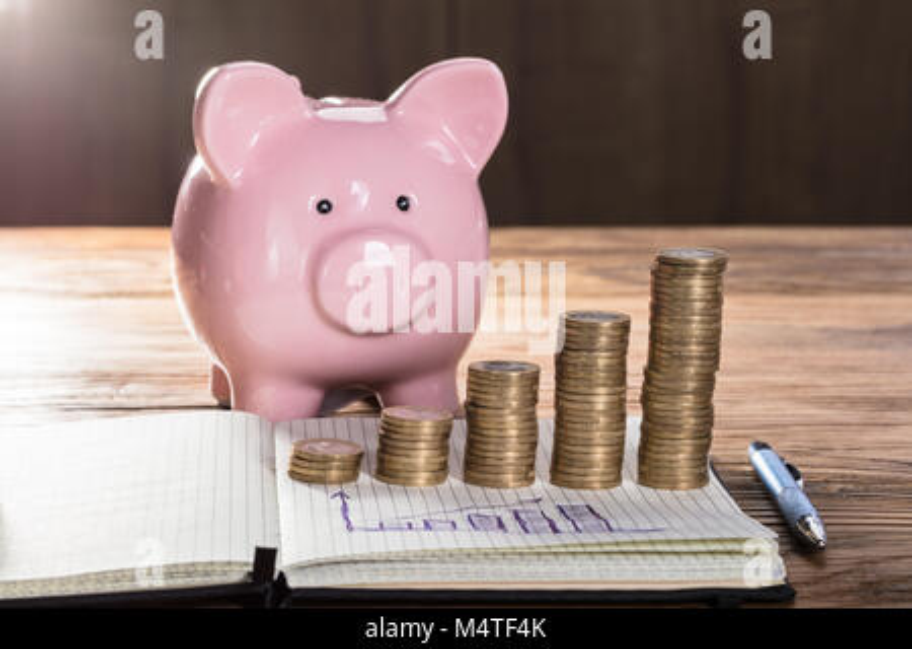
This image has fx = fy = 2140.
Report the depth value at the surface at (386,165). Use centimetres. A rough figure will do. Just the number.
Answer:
77
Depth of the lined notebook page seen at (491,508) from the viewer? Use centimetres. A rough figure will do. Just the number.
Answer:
66
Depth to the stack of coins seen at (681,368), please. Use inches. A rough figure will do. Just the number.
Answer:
27
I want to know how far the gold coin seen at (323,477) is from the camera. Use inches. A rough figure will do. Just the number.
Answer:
27
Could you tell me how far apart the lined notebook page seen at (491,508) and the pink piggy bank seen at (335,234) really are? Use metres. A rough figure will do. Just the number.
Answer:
0.14
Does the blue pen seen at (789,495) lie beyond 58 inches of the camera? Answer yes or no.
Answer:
No
